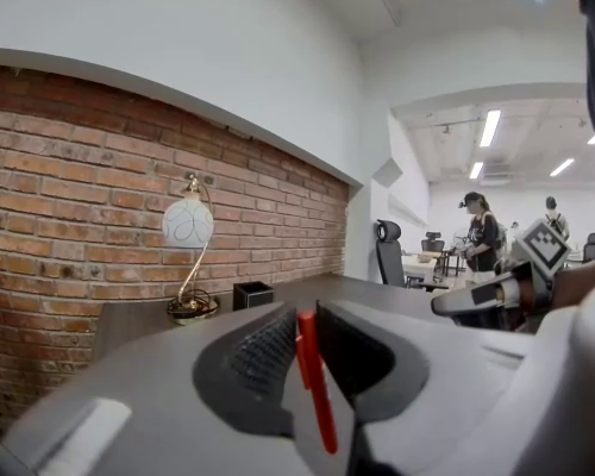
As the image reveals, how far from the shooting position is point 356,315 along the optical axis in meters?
0.092

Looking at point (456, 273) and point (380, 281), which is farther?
point (456, 273)

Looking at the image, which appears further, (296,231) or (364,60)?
(364,60)

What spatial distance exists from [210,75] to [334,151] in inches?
30.05

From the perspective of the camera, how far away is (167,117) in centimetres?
46.4

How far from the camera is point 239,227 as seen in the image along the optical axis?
2.422 ft

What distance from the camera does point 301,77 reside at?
723 mm

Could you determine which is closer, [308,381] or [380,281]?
[308,381]

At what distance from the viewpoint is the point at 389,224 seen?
1.216 metres

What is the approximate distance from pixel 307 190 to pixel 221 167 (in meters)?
0.526

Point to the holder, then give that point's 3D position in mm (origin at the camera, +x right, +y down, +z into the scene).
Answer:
(251, 295), at (-115, 147, 441)

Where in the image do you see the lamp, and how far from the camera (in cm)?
[188,226], 37.9 cm

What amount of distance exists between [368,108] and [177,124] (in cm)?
144.8

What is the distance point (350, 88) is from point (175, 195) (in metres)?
1.463

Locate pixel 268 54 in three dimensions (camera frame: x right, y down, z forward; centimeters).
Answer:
(-13.8, -83.1, 56.2)

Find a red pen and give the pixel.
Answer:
(312, 383)

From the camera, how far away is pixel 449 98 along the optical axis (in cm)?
87.3

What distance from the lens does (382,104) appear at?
115.1cm

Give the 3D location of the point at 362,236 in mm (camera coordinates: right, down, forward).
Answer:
(485, -8, 1299)

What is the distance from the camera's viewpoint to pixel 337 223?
4.226ft
